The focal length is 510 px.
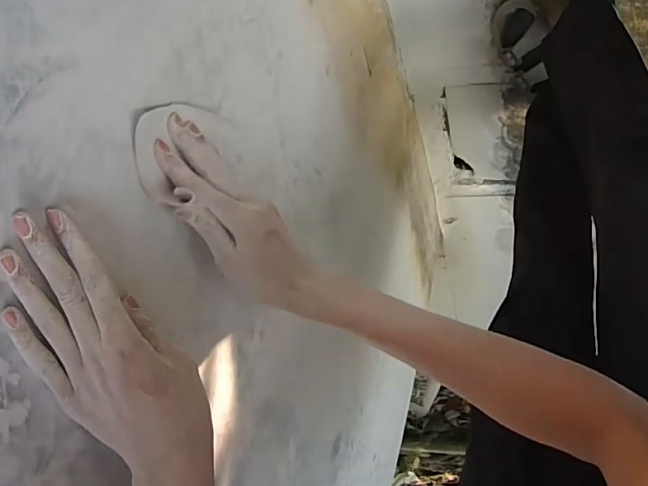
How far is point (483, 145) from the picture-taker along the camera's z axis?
1.135 metres

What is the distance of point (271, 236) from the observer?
375mm

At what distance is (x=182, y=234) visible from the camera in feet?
1.277

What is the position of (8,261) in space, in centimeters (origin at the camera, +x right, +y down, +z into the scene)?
(-16.6, 1.5, 23.1)

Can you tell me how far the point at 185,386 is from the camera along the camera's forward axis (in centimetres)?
28.0

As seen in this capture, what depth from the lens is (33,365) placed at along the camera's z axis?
243mm

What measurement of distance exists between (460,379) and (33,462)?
0.957 feet

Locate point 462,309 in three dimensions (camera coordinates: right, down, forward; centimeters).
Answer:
(46.0, 22.9, 165.5)

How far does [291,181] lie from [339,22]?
0.267 metres

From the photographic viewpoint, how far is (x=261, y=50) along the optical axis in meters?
0.479

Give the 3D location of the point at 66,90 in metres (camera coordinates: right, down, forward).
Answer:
(-0.157, -0.087, 0.269)

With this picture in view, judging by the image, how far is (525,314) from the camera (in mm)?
562

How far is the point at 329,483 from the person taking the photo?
667 mm

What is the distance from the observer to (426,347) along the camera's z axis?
0.365m
